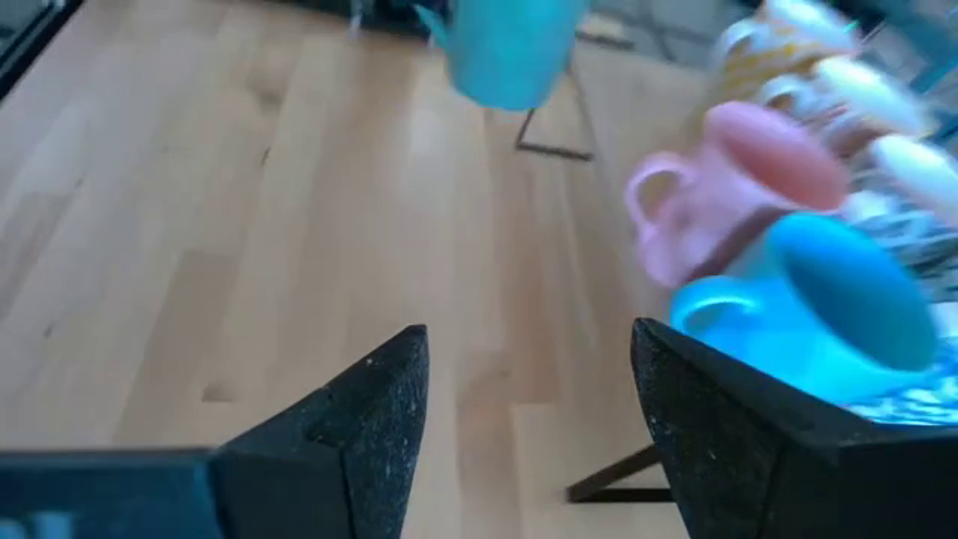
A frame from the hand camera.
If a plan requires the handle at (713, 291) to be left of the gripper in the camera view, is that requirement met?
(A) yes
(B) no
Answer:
(B) no
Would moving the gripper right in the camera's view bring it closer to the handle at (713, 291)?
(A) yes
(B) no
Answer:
(A) yes
